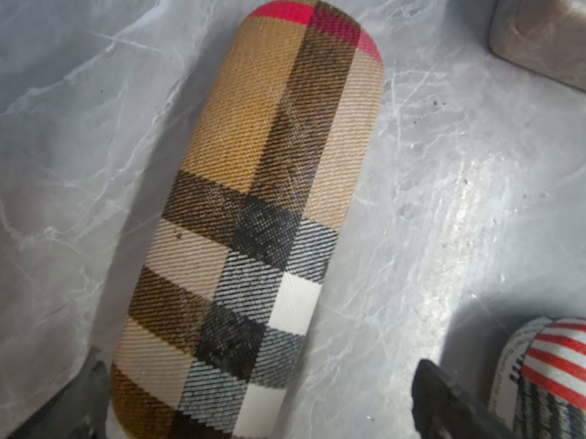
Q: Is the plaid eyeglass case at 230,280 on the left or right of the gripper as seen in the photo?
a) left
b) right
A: a
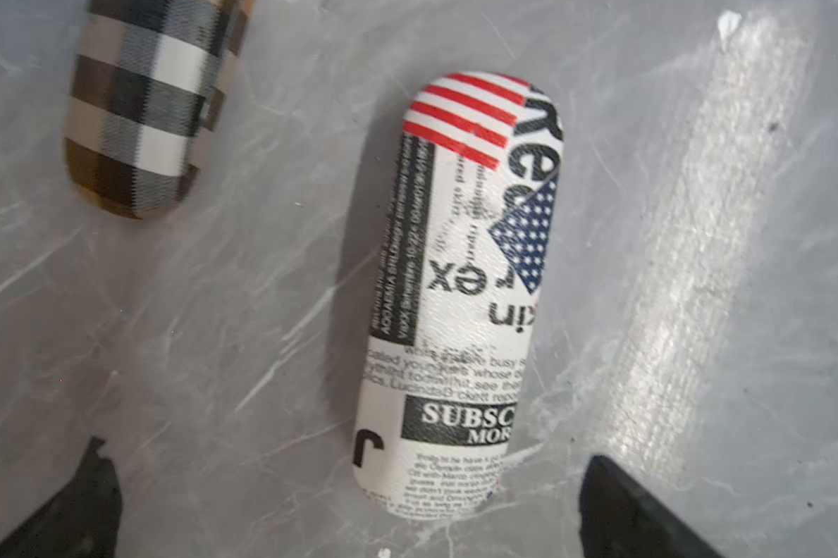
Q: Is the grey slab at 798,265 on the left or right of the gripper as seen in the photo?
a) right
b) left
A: a
